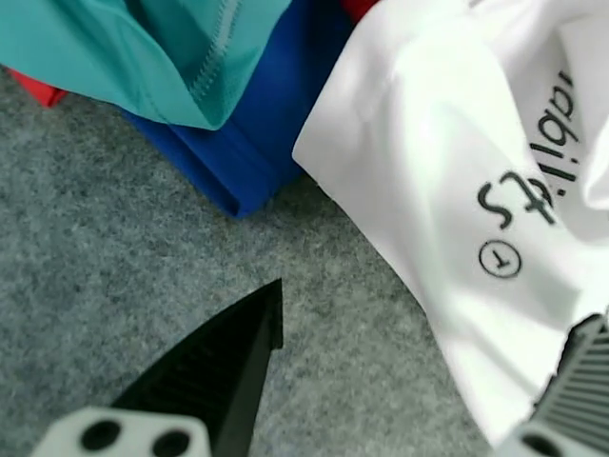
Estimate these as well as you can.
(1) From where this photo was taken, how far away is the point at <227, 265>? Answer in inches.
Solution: 5.8
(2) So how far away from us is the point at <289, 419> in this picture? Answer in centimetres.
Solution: 14.7
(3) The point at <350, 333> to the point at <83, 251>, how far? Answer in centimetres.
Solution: 9.4
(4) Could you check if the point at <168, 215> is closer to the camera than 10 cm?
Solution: No
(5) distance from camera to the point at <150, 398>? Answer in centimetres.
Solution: 8.2
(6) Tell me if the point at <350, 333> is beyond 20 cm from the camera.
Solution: No
